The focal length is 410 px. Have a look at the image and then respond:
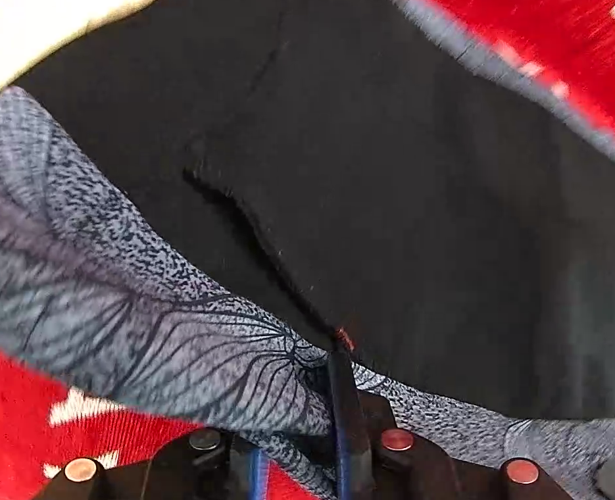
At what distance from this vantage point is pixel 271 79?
18.2cm

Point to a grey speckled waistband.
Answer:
(88, 293)

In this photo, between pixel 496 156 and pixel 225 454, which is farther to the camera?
pixel 496 156

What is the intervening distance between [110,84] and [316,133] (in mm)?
95

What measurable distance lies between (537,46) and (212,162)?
419 millimetres

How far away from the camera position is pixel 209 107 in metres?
0.162

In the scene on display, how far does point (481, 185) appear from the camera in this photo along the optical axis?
22.5cm

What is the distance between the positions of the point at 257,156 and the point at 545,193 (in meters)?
0.202

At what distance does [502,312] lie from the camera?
19.9cm

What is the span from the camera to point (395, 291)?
174 millimetres

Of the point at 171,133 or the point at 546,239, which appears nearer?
the point at 171,133

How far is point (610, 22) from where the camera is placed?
291 millimetres

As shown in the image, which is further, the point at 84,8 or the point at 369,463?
the point at 84,8

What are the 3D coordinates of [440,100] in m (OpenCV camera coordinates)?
(0.083, -0.093, 0.233)

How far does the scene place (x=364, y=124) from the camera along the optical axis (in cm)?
19.9

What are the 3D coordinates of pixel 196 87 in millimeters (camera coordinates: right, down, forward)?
(-48, -71, 163)

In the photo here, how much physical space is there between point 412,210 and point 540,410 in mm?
133

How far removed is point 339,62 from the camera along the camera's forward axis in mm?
205

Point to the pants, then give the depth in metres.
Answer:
(397, 176), 0.198 metres
